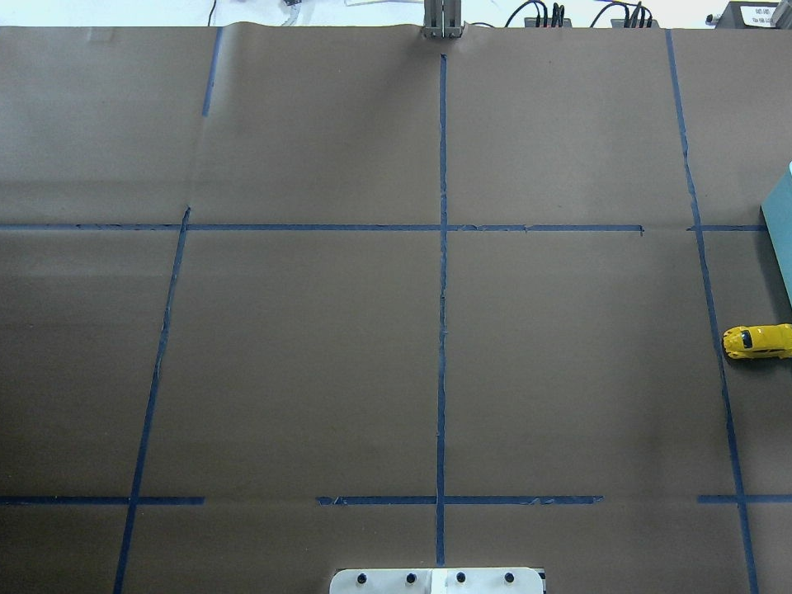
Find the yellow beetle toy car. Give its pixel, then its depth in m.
(777, 340), 0.798 m
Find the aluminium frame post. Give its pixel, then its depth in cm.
(442, 18), 99.3 cm
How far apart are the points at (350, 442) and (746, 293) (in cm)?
61.6
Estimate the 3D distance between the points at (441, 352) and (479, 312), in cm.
8.4
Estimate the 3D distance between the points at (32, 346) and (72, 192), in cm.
25.3
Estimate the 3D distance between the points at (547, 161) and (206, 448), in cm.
66.6
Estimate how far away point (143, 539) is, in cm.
73.6
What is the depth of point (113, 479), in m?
0.759
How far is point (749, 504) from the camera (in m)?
0.759
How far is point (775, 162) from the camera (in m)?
0.940
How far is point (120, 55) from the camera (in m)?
1.018
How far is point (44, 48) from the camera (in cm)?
102.0
